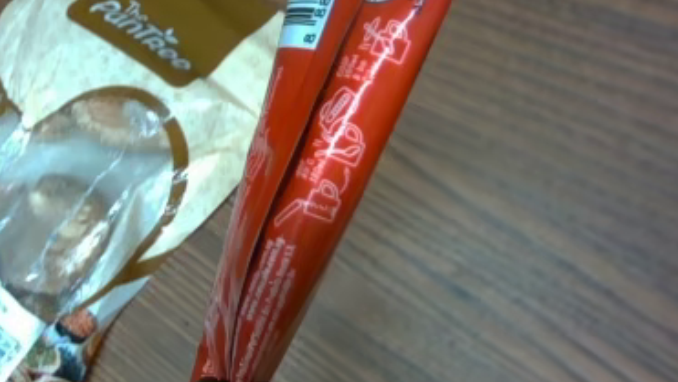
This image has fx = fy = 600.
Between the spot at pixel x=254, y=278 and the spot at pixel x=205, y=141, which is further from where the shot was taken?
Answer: The spot at pixel x=205, y=141
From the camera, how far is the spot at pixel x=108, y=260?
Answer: 22.3 cm
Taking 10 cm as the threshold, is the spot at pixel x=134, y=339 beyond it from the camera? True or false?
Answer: True
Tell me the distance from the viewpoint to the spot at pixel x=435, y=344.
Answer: 23.0 cm
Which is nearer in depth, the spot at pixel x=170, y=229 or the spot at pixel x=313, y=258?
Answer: The spot at pixel x=313, y=258
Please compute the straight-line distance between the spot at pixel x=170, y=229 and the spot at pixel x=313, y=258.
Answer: 16.3 cm
